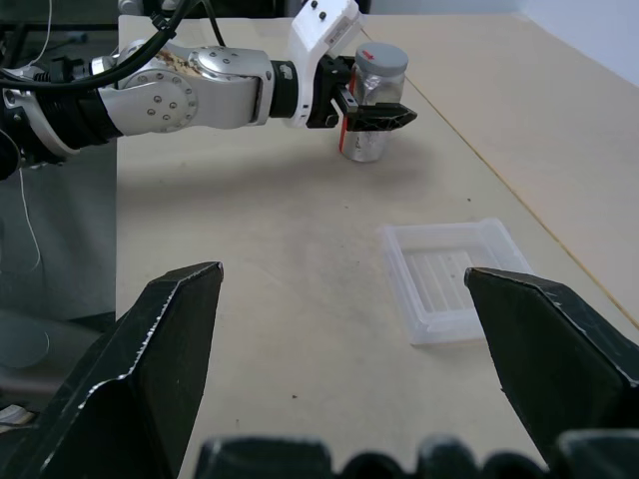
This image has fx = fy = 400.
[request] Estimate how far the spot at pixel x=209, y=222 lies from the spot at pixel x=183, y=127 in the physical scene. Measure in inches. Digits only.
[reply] 3.3
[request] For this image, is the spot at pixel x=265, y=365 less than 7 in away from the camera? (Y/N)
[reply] N.
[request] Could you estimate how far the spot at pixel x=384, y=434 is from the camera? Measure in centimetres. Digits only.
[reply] 24.4
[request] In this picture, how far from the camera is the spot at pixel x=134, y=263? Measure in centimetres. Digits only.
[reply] 31.4
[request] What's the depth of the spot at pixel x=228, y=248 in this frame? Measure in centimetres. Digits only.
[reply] 33.3
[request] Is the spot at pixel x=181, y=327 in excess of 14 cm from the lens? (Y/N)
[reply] N.
